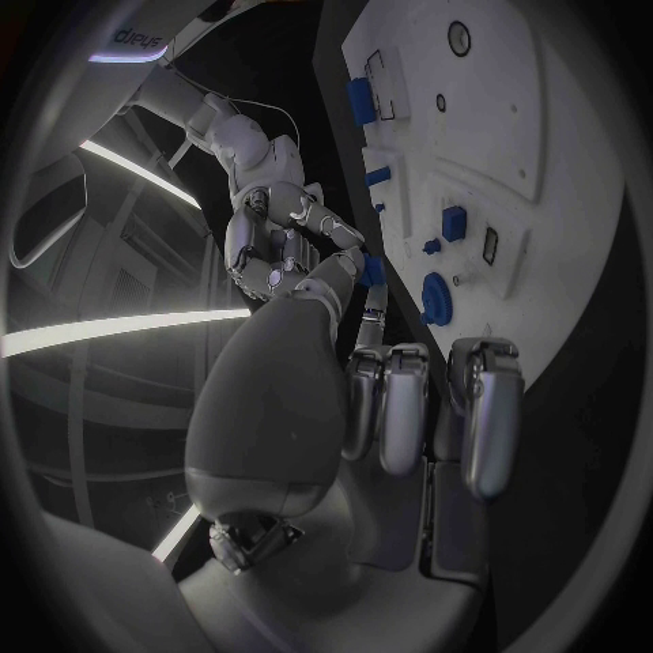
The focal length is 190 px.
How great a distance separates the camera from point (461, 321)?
0.187 m

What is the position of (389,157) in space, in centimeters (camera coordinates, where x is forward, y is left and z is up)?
(20.5, -8.3, 18.6)

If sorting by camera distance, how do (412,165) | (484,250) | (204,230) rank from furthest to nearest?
(204,230)
(412,165)
(484,250)

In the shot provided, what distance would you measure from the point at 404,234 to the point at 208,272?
3.004 meters

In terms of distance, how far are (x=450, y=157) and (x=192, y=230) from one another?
3.479 meters

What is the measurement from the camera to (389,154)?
0.204 meters

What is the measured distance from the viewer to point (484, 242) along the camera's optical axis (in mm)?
107

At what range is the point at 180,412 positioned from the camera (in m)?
1.959

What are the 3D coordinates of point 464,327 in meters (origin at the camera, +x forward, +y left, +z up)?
(0.183, -0.159, -0.001)

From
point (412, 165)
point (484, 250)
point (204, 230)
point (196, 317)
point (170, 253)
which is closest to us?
point (484, 250)

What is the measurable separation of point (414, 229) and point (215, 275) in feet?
9.843

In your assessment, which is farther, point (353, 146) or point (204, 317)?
point (204, 317)

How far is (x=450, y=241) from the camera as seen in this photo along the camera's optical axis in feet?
0.444

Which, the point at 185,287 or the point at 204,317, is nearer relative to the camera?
the point at 204,317

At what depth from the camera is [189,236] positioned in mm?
2370

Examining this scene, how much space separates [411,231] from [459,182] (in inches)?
5.47

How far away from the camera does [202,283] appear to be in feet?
7.766

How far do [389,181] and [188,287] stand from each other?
310.5 cm

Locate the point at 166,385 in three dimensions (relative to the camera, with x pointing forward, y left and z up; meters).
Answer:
(1.935, 2.259, -0.658)

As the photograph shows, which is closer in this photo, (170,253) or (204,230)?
(170,253)

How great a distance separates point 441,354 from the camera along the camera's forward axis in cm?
28.0

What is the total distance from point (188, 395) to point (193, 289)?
4.262 feet

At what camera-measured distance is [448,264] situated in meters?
0.185
